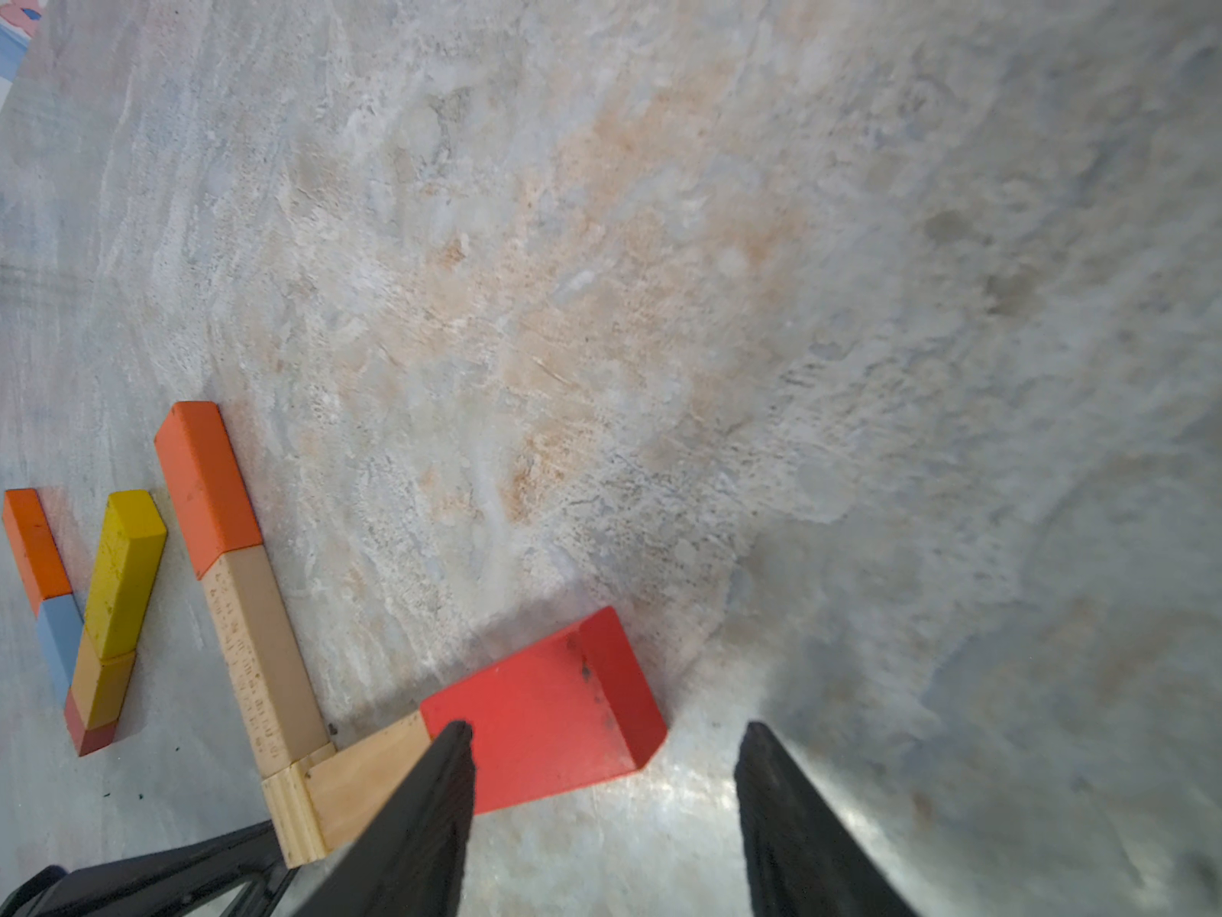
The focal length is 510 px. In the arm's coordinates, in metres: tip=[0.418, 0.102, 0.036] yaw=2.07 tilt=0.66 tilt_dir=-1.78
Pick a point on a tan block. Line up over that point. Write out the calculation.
Tan block: pixel (365, 773)
Spot straight below the gripper: (643, 719)
Offset right in the image: about -0.094 m
Offset up in the image: about -0.042 m
Image right, in the arm's axes = (cos(yaw), sin(yaw)) = (cos(2.07), sin(2.07)) = (-0.479, 0.878)
Image up, in the arm's axes = (-sin(yaw), cos(yaw)) = (-0.878, -0.479)
Move = offset right * image right + offset up * image up = -0.094 * (-0.479, 0.878) + (-0.042) * (-0.878, -0.479) = (0.082, -0.062) m
New position = tip + move = (0.418, 0.102) + (0.082, -0.062) = (0.500, 0.040) m
Distance to move = sqrt(0.082^2 + (-0.062)^2) = 0.103 m
Lined up before moving (within 0.02 m)? 0.103 >= 0.02, so no
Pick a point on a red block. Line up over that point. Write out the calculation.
Red block: pixel (545, 714)
Spot straight below the gripper: (643, 719)
Offset right in the image: about -0.023 m
Offset up in the image: about -0.004 m
Image right, in the arm's axes = (cos(yaw), sin(yaw)) = (cos(2.07), sin(2.07)) = (-0.479, 0.878)
Image up, in the arm's axes = (-sin(yaw), cos(yaw)) = (-0.878, -0.479)
Move = offset right * image right + offset up * image up = -0.023 * (-0.479, 0.878) + (-0.004) * (-0.878, -0.479) = (0.015, -0.018) m
New position = tip + move = (0.418, 0.102) + (0.015, -0.018) = (0.433, 0.084) m
Distance to move = sqrt(0.015^2 + (-0.018)^2) = 0.023 m
Lined up before moving (within 0.02 m)? 0.023 >= 0.02, so no
